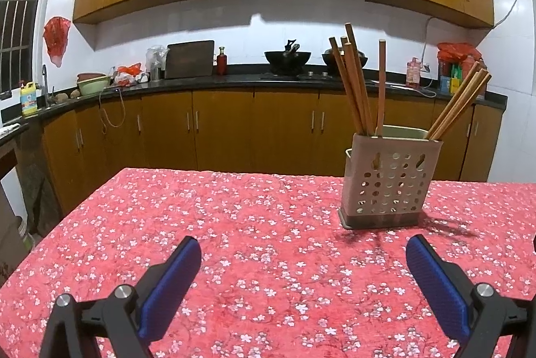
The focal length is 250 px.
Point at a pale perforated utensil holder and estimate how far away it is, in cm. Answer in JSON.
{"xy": [385, 196], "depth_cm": 34.8}
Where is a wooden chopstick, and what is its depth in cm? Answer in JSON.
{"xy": [349, 95], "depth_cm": 28.0}
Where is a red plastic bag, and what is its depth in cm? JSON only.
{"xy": [452, 53], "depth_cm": 171.8}
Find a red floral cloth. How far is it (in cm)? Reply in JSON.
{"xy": [304, 319], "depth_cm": 21.6}
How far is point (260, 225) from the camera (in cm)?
36.1
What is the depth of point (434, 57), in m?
1.905
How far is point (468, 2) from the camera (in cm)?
137.3
